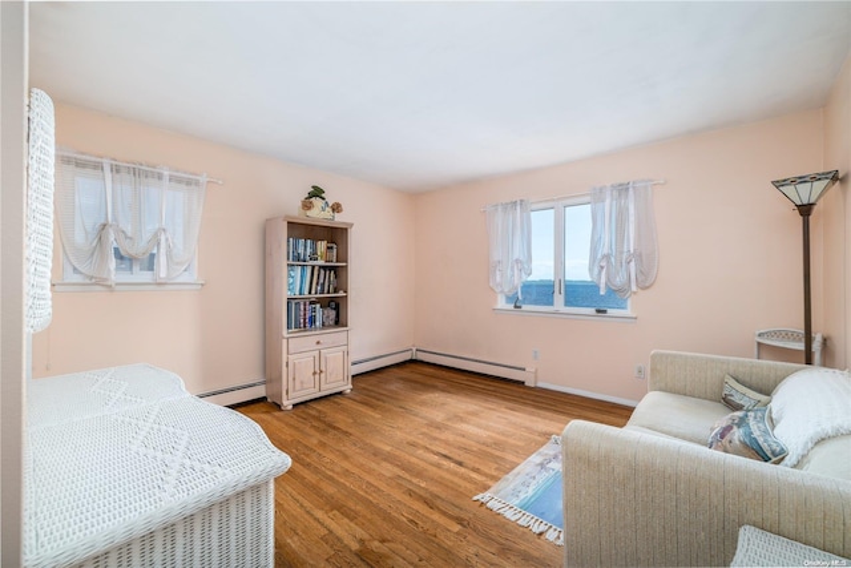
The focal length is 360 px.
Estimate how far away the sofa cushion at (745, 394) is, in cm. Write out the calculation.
Edges: (723, 379), (769, 403)
Physical span: about 27.9 cm
Span in the image = sqrt((769 - 723)^2 + (403 - 379)^2) = 52 px
Depth = focal length * physical span / span in the image = 360 * 27.9 / 52 = 193.2 cm
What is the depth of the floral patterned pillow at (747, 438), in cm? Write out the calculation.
Edges: (708, 447), (785, 447)
Physical span: about 30.0 cm
Span in the image = 785 - 708 = 77 px
Depth = focal length * physical span / span in the image = 360 * 30.0 / 77 = 140.3 cm
